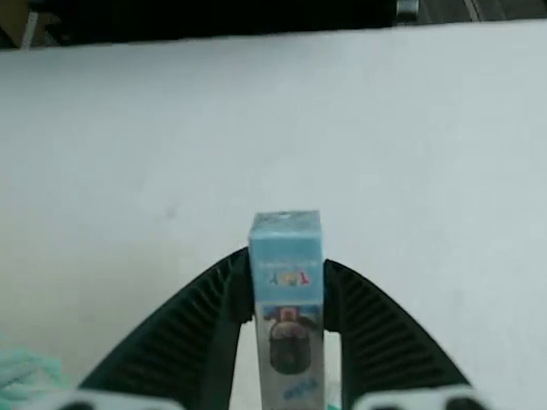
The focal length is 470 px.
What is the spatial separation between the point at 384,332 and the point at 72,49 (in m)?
0.40

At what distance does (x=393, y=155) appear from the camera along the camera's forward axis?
1.073ft

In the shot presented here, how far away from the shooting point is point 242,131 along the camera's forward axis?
350 millimetres

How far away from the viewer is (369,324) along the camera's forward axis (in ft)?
0.34

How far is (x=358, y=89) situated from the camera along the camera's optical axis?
35.8 cm

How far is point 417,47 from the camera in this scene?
0.37m

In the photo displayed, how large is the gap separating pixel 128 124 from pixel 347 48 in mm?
183

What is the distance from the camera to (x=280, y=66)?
37.7 cm

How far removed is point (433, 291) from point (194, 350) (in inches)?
8.48

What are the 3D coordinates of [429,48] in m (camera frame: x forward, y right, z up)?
(0.370, 0.126, 0.127)

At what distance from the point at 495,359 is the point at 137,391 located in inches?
9.22

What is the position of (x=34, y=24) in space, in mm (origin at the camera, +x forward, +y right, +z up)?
(1311, -643, 489)

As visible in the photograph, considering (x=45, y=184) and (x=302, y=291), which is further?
(x=45, y=184)

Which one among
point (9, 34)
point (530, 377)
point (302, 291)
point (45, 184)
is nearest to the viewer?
point (302, 291)

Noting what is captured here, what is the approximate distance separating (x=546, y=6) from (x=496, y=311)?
5.115 ft

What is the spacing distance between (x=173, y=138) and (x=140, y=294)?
11.8cm

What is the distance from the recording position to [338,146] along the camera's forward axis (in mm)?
335

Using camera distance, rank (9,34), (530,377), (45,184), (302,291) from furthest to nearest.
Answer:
(9,34), (45,184), (530,377), (302,291)

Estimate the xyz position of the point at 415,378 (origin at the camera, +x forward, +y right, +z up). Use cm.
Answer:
(8.5, 2.6, -3.1)

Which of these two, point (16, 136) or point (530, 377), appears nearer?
point (530, 377)

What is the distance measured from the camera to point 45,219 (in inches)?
13.09

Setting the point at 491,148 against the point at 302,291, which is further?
the point at 491,148

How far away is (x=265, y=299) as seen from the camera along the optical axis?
0.12 m
